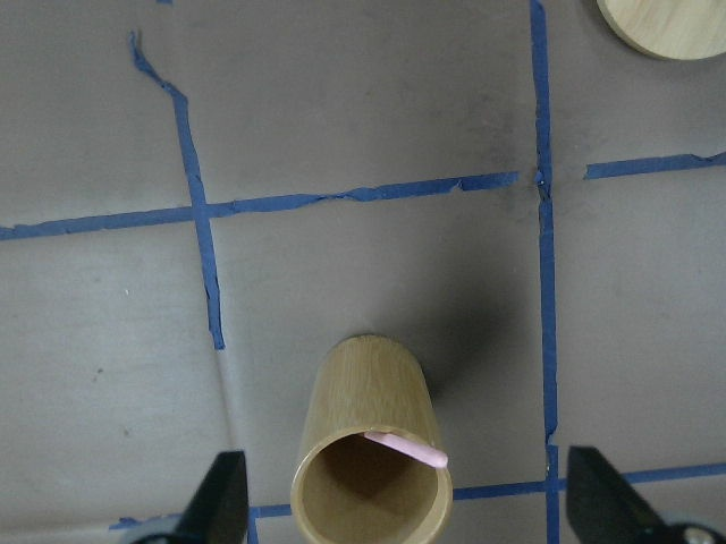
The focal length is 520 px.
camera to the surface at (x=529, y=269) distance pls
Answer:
about 371mm
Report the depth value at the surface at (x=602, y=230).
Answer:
about 365mm
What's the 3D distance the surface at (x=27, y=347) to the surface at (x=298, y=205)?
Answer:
about 229mm
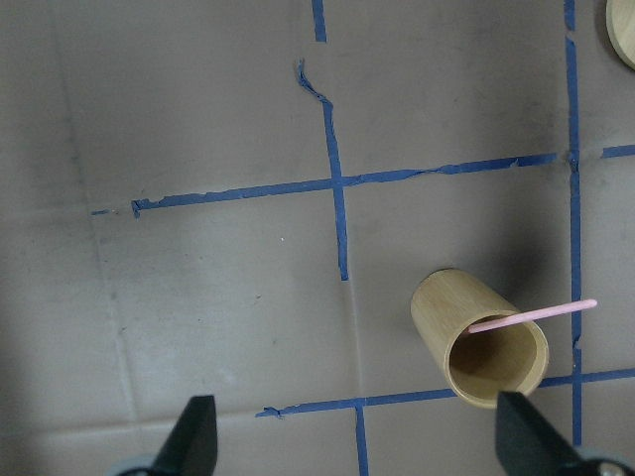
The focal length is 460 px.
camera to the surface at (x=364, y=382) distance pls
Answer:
about 496mm
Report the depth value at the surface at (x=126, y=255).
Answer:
about 471mm
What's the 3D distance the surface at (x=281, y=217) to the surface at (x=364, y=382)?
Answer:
about 200mm
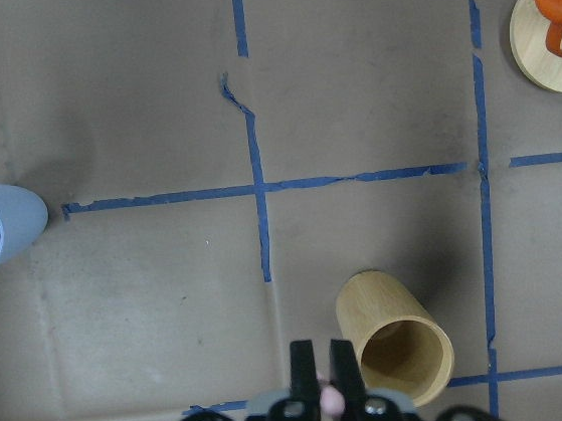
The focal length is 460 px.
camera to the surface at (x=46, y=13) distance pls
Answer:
about 462mm
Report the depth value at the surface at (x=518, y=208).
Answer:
about 492mm
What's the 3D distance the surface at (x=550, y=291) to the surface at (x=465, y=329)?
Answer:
about 101mm
